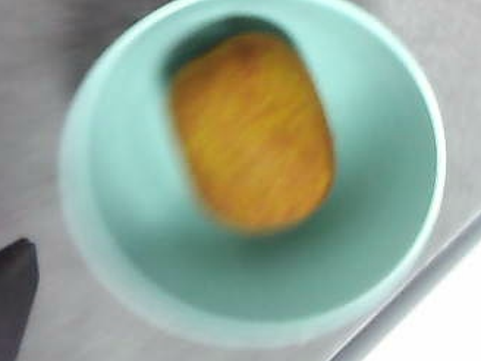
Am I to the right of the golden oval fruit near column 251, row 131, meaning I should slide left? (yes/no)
yes

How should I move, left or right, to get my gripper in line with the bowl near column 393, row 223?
right

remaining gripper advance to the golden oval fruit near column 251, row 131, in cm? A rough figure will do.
~10 cm

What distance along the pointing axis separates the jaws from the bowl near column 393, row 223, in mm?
~99 mm

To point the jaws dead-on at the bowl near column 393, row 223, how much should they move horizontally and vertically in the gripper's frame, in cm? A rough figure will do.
right by 4 cm, down by 5 cm

